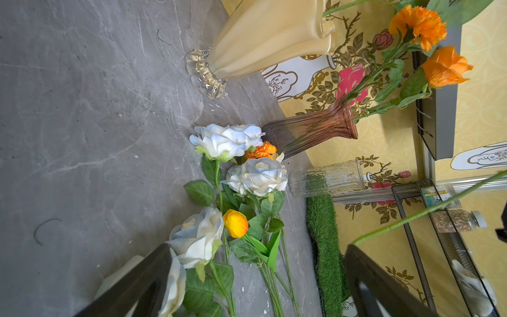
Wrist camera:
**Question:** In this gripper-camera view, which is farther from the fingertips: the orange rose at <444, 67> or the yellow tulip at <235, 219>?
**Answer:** The orange rose

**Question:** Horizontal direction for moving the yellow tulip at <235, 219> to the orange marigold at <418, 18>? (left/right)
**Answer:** Right

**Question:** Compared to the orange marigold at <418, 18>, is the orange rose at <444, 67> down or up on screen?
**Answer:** Down

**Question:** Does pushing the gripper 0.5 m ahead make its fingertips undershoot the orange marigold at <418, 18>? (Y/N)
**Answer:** N

